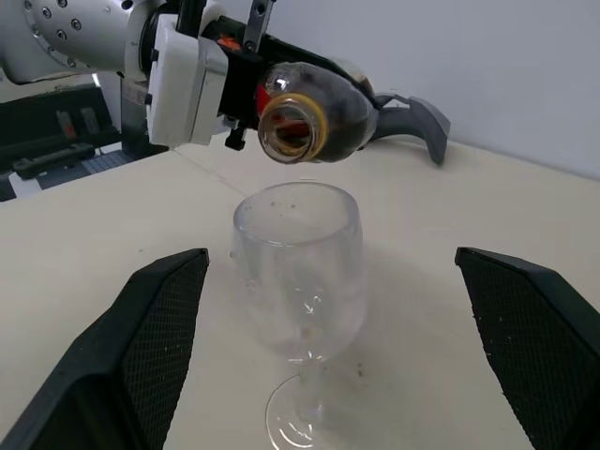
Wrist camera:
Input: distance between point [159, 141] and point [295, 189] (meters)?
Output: 0.070 m.
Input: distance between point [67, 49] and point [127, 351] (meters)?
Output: 0.231 m.
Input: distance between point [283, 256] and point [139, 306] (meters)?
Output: 0.092 m.
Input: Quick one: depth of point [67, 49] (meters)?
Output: 0.217 m.
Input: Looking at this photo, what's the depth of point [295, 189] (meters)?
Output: 0.190 m.
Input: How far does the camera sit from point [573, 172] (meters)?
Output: 0.552 m.
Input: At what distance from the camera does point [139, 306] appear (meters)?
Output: 0.066 m.
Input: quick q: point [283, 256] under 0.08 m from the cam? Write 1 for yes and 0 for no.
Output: 0
